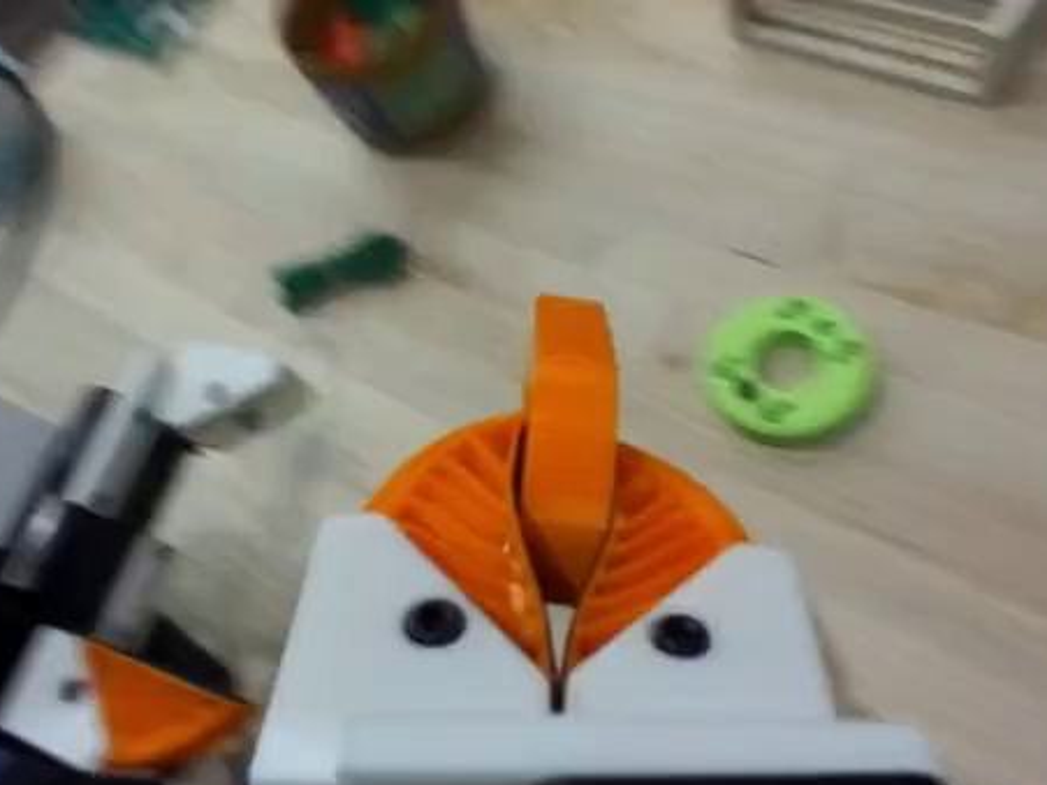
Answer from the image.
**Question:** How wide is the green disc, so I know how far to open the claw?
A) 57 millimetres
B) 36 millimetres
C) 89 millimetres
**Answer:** C)

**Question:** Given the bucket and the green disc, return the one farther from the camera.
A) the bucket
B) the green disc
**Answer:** A)

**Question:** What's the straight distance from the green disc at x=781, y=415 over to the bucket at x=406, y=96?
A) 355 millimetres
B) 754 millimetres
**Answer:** A)

